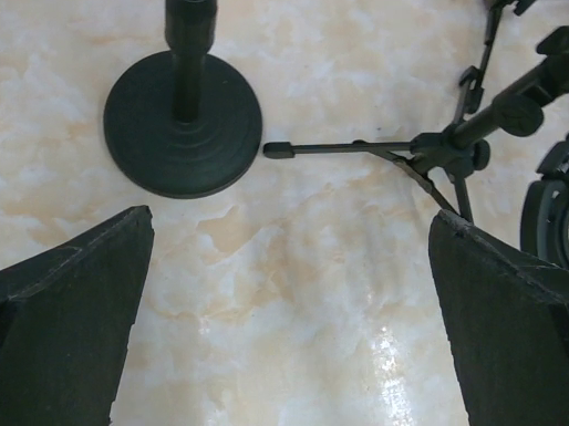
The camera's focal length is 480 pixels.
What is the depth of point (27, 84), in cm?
32.9
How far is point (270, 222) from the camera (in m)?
0.334
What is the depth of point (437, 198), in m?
0.347
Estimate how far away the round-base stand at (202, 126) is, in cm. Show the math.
Real span ≈ 10.7 cm
Edge pixels: (105, 117), (261, 133)
Span in pixels = √((261 - 105)² + (133 - 117)²) = 157 px
Depth = focal length × real span / span in pixels = 480 × 10.7 / 157 = 32.7 cm
